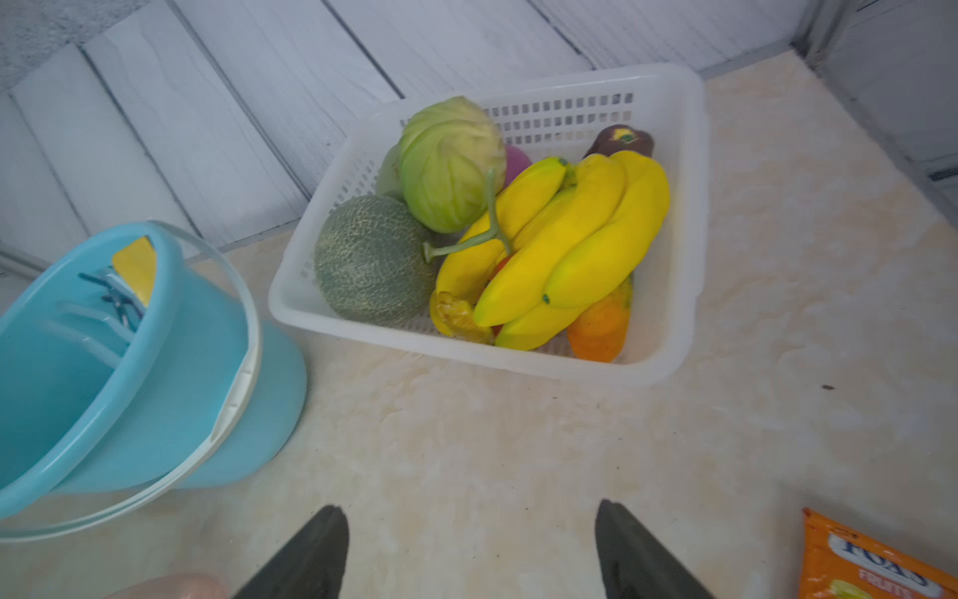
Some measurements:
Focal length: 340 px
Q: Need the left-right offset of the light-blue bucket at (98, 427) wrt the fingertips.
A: left by 0.221 m
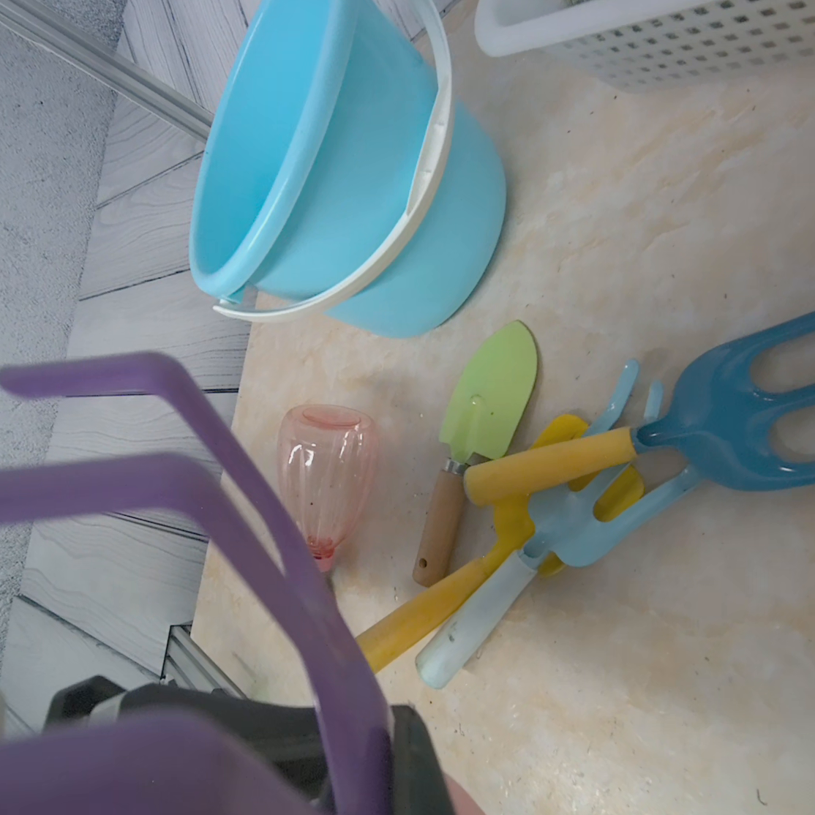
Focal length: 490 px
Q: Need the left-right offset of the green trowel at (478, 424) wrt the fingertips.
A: right by 0.062 m
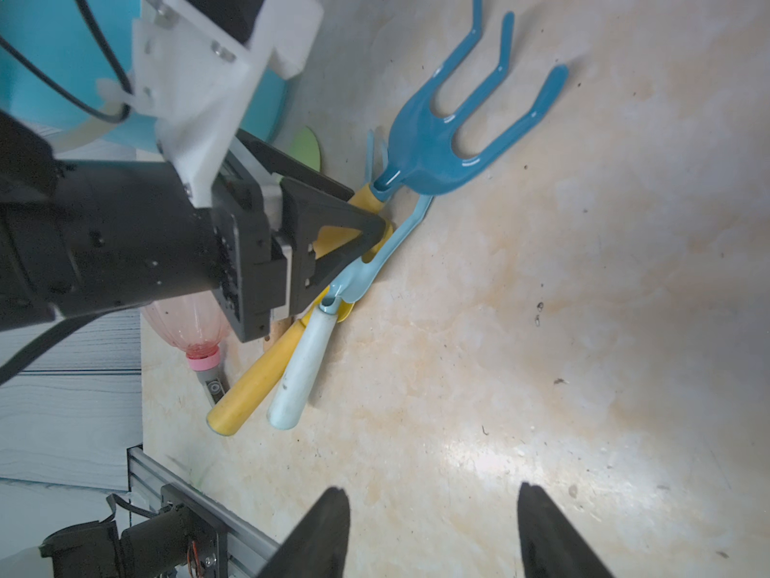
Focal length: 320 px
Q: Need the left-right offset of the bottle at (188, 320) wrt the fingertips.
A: left by 0.237 m
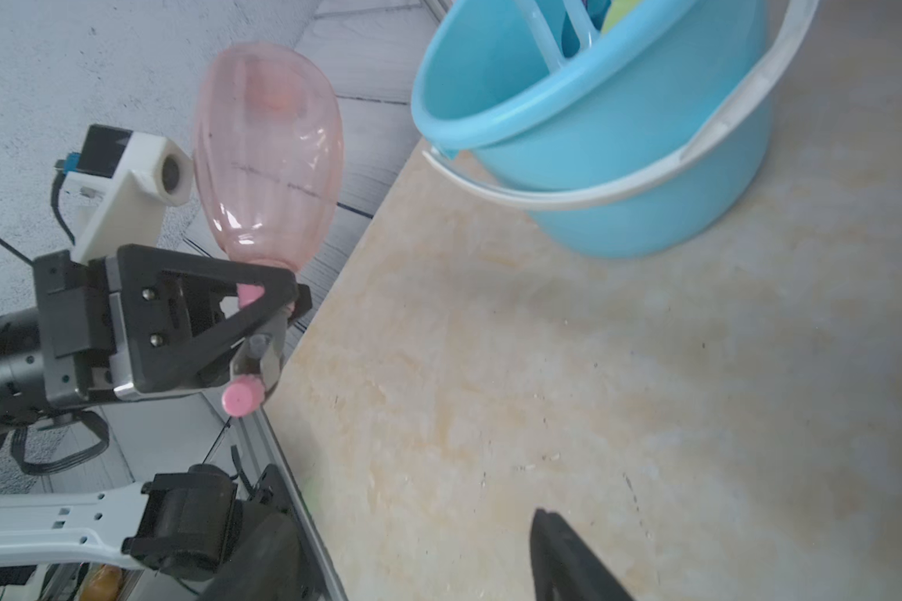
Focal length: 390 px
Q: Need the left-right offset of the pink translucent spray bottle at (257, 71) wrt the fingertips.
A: left by 0.083 m
